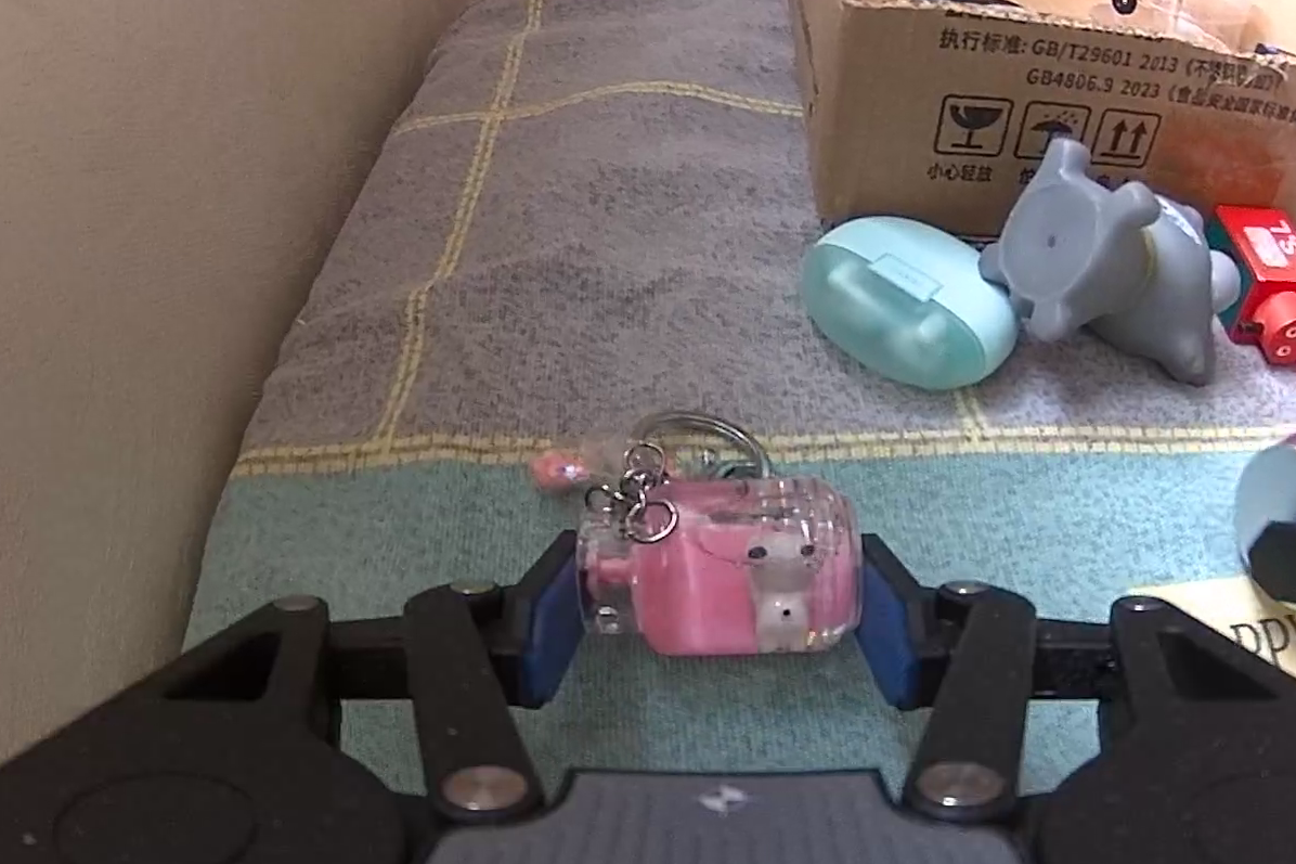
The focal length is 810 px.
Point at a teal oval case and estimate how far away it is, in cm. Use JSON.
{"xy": [896, 293], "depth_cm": 19.5}
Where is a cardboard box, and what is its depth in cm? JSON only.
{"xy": [933, 112], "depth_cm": 20.1}
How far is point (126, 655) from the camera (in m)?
0.136
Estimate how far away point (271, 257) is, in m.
0.220
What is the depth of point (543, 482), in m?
0.180
